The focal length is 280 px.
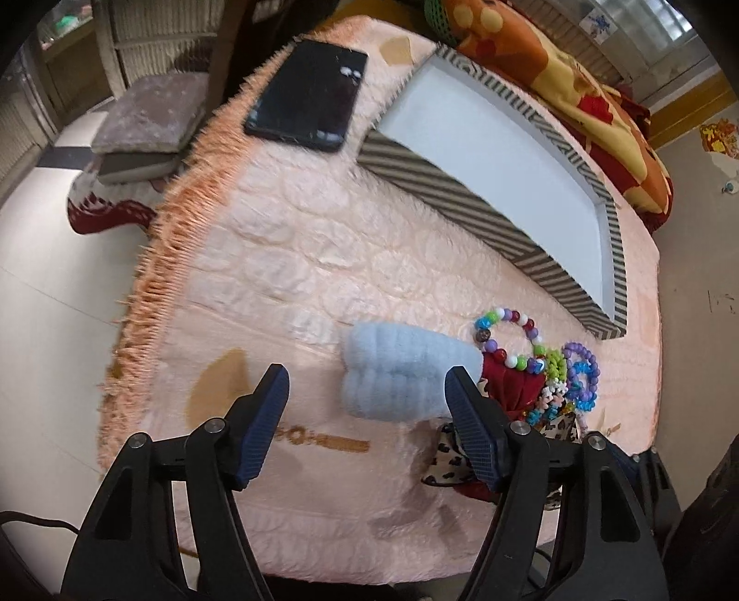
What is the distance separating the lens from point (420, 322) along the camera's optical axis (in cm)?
17.8

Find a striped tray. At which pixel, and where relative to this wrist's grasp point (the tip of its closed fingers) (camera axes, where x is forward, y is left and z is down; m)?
(439, 185), offset (0.042, -0.049, -0.112)

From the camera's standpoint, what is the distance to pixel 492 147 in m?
0.241

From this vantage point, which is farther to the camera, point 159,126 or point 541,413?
point 159,126

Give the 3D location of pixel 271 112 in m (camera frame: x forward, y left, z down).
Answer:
(0.165, 0.068, -0.138)

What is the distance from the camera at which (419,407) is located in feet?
0.433

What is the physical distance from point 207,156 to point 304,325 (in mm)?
131

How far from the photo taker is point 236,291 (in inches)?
5.66

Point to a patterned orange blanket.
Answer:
(578, 93)

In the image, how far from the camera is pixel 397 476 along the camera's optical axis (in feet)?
0.496

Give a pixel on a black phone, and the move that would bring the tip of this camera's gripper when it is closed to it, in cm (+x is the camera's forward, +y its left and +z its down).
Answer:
[310, 97], offset (4.7, 4.3, -19.4)

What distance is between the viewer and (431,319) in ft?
0.592

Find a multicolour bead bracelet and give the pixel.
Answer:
(494,317)

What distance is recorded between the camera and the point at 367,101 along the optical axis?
0.666 ft

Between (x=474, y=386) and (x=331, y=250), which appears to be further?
(x=331, y=250)

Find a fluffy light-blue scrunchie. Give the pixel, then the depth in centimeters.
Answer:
(402, 375), 12.9 centimeters

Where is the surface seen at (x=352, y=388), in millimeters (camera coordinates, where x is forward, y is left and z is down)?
(128, 6, 40)

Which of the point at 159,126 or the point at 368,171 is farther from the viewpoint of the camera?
the point at 159,126

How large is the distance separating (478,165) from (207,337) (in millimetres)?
254

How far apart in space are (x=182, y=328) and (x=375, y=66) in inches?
11.47

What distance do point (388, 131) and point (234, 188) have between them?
129mm

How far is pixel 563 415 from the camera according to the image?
170 mm
